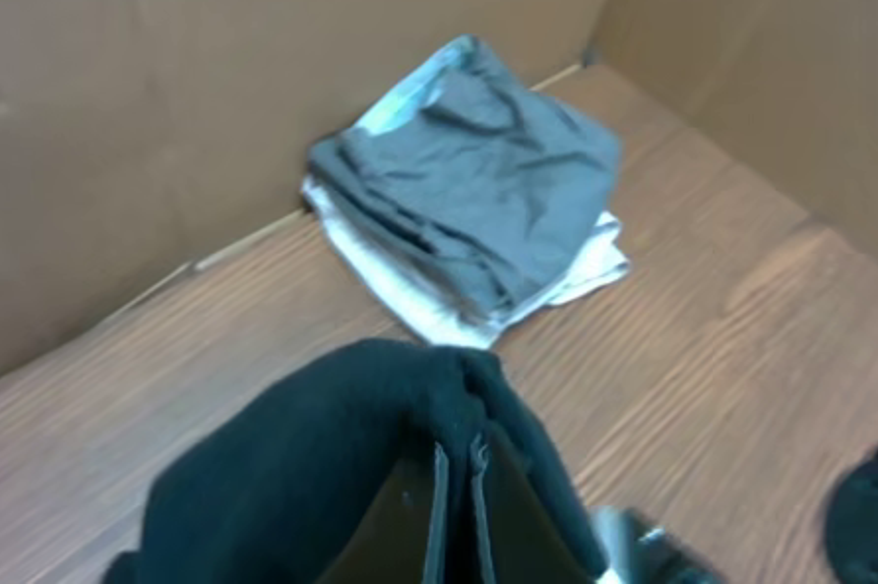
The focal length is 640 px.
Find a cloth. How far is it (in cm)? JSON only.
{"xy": [471, 177], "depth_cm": 68.3}
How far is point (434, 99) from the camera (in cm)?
70.5
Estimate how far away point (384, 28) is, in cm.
62.2
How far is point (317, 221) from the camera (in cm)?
69.1
